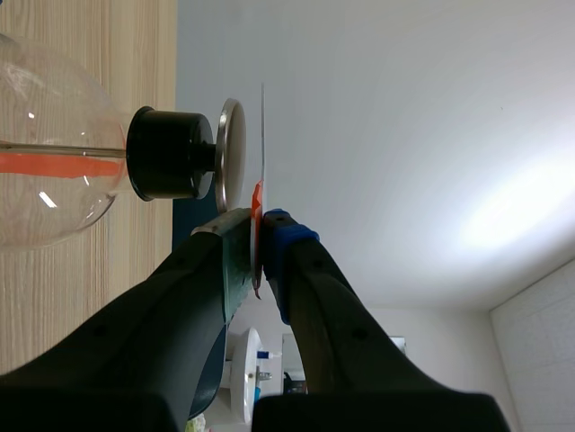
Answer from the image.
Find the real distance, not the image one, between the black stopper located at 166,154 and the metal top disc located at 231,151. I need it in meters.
0.025 m
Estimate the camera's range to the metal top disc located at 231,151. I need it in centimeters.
13.4 cm
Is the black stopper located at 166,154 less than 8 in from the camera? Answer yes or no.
Yes
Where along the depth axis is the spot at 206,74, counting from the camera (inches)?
42.6 in
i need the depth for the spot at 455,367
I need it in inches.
101.6 in
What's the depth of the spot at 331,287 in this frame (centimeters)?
8.1 cm
